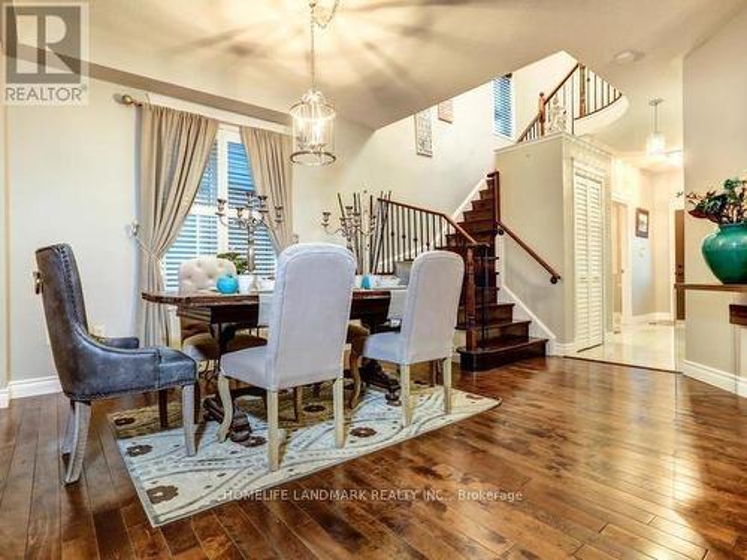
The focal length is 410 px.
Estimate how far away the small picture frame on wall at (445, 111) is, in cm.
620.7
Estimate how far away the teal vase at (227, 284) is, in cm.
230.5
